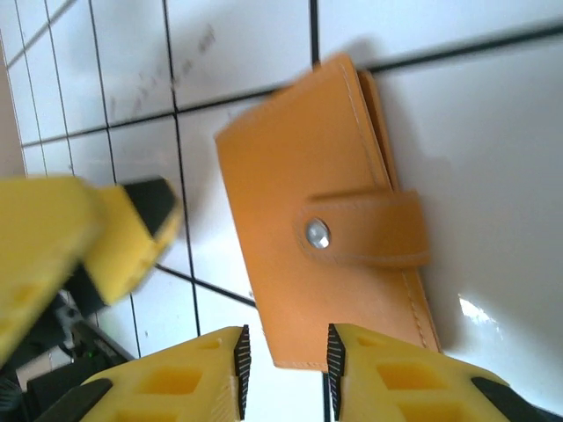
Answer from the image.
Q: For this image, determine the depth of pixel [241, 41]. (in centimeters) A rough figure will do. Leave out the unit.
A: 15
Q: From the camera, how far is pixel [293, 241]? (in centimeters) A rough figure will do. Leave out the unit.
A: 13
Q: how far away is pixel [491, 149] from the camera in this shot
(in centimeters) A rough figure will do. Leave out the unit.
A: 9
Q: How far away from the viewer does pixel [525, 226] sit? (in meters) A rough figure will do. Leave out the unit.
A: 0.09
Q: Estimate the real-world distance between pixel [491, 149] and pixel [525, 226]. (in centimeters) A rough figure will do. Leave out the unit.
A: 2
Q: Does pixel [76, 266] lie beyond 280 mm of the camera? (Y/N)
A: N.
